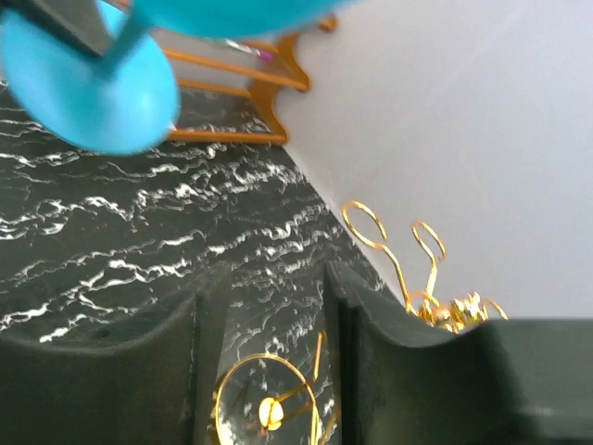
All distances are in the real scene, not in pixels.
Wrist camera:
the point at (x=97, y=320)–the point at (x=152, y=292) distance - 7.7 cm.
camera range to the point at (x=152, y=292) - 49.5 cm.
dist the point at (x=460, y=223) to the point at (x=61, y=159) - 71.5 cm.
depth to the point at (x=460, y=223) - 73.6 cm.
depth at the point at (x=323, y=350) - 60.9 cm.
